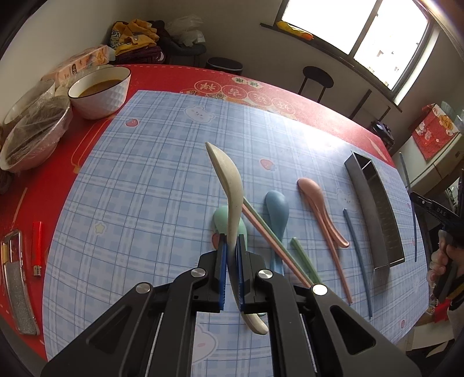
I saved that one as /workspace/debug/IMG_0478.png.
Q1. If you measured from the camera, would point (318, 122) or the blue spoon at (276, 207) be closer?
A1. blue spoon at (276, 207)

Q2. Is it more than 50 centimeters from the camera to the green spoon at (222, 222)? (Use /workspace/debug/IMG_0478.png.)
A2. No

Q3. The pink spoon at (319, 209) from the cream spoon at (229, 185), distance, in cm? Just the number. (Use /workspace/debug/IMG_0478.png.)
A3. 21.9

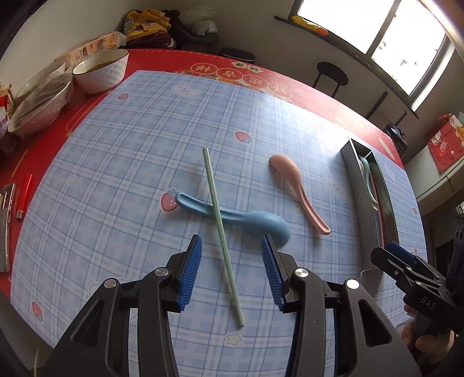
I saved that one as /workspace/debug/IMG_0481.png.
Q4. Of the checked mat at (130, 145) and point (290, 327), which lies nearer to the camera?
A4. point (290, 327)

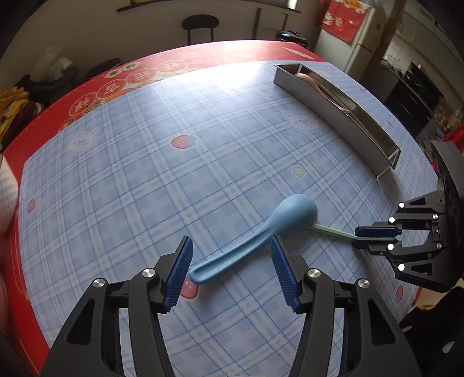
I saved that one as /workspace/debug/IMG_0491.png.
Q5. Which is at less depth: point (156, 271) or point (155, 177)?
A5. point (156, 271)

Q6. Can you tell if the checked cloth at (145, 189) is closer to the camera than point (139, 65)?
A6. Yes

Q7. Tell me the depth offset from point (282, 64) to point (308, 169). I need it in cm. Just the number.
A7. -7.1

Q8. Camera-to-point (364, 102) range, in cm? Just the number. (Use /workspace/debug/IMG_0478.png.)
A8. 109.1

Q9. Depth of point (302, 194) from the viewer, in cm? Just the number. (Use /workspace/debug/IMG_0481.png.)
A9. 24.5

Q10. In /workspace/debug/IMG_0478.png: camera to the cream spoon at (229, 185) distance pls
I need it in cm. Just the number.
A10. 11.3

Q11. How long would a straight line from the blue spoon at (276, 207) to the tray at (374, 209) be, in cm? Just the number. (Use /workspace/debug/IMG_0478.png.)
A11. 22.9

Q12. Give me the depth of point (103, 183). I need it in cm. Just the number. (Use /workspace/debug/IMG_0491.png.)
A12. 17.3

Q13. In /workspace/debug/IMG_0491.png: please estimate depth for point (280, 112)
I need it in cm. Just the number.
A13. 26.2

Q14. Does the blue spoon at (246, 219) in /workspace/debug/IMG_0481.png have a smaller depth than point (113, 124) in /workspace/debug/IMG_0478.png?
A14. Yes

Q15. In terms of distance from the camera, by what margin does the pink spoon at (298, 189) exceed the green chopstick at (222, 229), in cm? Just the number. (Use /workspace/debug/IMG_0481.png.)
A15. 4.9

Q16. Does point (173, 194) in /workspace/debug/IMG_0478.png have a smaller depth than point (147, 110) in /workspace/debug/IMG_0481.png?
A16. Yes

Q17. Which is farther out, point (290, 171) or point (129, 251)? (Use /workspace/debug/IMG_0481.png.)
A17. point (290, 171)

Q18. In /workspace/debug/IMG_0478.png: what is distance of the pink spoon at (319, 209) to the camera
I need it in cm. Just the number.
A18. 27.1

